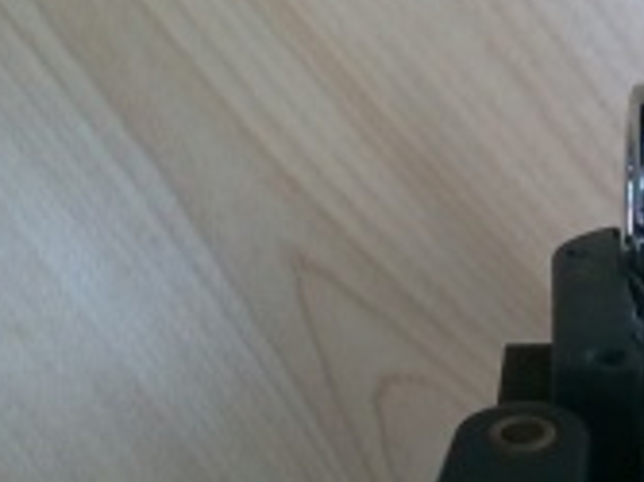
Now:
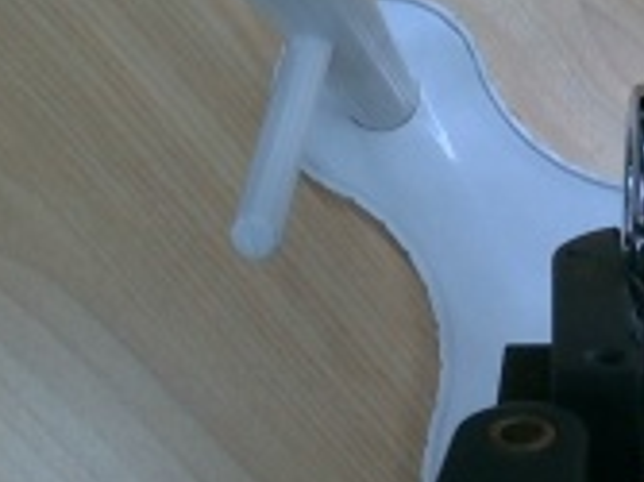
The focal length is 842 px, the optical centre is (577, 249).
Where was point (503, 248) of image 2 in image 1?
out of view
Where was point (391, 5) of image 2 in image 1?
out of view
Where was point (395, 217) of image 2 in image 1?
out of view
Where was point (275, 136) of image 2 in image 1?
out of view
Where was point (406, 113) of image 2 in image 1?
out of view
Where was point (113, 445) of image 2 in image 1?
out of view
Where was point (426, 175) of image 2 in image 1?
out of view
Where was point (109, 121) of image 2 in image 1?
out of view
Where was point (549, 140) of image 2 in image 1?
out of view
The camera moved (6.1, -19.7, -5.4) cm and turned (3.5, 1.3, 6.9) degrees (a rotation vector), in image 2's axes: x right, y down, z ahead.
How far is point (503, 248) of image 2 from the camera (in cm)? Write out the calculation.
In image 1: out of view, so can't triangulate
Depth ≈ 22.4 cm
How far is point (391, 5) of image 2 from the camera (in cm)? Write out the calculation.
In image 1: out of view, so can't triangulate
Depth ≈ 23.1 cm
